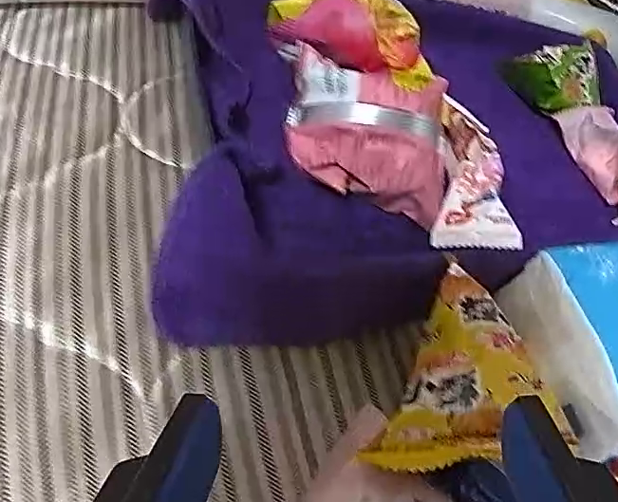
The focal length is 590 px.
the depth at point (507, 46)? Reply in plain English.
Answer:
Seen from the camera, point (507, 46) lies at a depth of 39.0 cm.
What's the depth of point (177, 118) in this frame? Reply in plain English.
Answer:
The depth of point (177, 118) is 28.0 cm.
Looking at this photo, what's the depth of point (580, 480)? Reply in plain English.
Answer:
In camera coordinates, point (580, 480) has a depth of 8.0 cm.
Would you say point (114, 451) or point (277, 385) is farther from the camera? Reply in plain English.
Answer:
Between point (277, 385) and point (114, 451), the one that lies farther from the camera is point (277, 385).
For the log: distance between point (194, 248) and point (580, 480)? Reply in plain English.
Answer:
distance from point (194, 248) to point (580, 480) is roughly 14.9 cm
